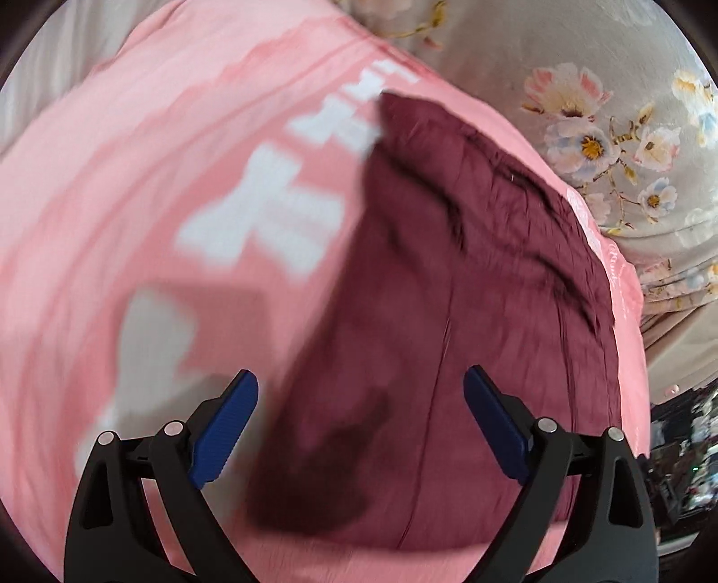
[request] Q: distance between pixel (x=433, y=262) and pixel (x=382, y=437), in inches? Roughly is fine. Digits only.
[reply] 5
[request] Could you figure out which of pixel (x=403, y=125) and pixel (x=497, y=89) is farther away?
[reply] pixel (x=497, y=89)
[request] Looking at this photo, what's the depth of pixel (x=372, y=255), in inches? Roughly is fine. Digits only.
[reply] 7
